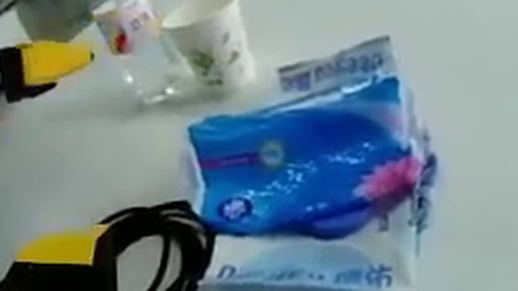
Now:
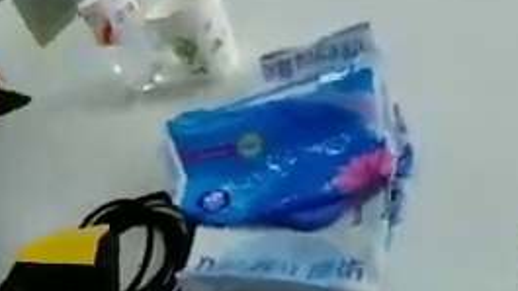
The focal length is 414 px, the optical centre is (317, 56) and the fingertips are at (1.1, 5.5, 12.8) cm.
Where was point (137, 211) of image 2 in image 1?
[152, 220]
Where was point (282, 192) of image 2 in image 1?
[305, 200]
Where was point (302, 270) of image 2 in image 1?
[328, 277]
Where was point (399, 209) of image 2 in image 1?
[426, 217]
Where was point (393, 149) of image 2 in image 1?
[419, 157]
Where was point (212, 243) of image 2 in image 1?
[232, 252]
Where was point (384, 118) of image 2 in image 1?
[410, 126]
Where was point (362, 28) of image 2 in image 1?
[382, 41]
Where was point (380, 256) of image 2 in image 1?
[410, 262]
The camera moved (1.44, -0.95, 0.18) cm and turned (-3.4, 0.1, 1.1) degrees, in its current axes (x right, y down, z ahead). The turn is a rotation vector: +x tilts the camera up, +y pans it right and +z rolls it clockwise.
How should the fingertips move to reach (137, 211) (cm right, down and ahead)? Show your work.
In image 1: (152, 220)
Lens distortion: too large to triangulate
Estimated depth ~ 25.8 cm
Right of the camera ~ -12.7 cm
Down from the camera ~ 11.0 cm
Offset = (right, down, depth) - fingertips = (-12.7, 11.0, 25.8) - (1.1, 5.5, 12.8) = (-13.8, 5.5, 13.0) cm
Would the fingertips close on that exact spot? no
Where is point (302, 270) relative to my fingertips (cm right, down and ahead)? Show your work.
In image 1: (328, 277)
Lens distortion: too large to triangulate
Estimated depth ~ 18.3 cm
Right of the camera ~ -0.7 cm
Down from the camera ~ 10.5 cm
Offset = (right, down, depth) - fingertips = (-0.7, 10.5, 18.3) - (1.1, 5.5, 12.8) = (-1.8, 5.0, 5.5) cm
Would the fingertips close on that exact spot? no
